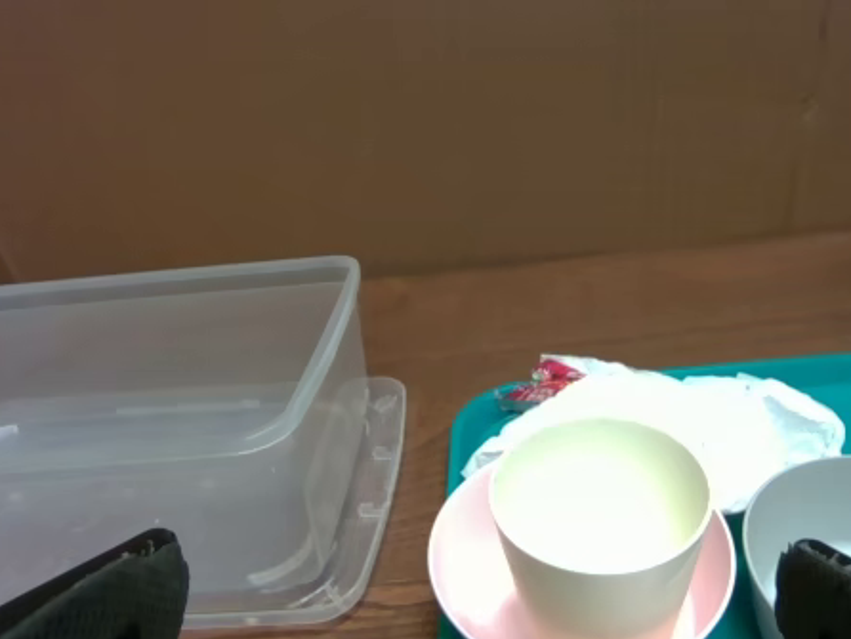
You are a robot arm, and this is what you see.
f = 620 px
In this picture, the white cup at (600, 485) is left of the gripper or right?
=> right
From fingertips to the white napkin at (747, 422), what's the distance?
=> 286 mm from the fingertips.
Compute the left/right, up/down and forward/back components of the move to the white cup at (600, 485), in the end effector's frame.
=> Measured from the fingertips in the tool frame, the white cup at (600, 485) lies 44 mm right, 78 mm down and 116 mm forward.
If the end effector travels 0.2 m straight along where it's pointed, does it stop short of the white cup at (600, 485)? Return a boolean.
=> false
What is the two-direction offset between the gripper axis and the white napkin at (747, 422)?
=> It's 145 mm right and 116 mm down in the gripper's frame.
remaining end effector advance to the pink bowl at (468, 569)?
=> That'd be 113 mm.
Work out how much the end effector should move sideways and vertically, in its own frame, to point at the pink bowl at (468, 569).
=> In gripper coordinates, pointing the fingers straight at the pink bowl at (468, 569) calls for a shift of 6 mm left and 118 mm down.
